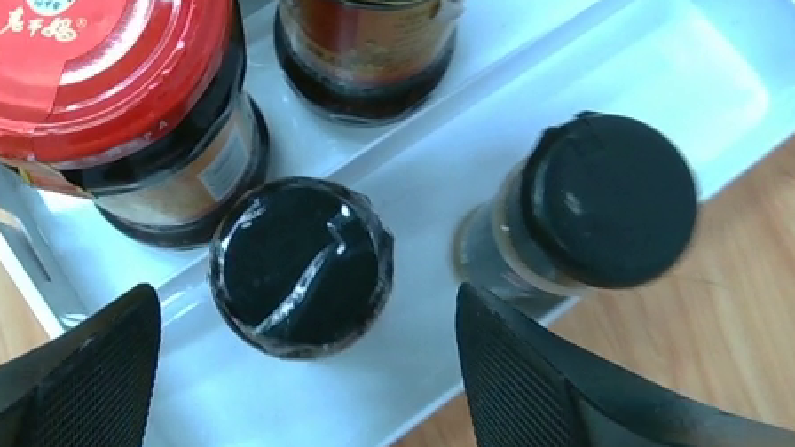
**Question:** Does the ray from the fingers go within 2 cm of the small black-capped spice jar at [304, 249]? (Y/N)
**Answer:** Y

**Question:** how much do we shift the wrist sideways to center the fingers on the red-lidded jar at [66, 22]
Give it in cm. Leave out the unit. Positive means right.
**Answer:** -4.5

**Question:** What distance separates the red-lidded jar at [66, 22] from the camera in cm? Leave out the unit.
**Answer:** 12.8

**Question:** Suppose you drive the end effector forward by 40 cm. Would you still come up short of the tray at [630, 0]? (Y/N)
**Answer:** N

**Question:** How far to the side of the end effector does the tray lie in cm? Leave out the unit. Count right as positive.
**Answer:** 12.6

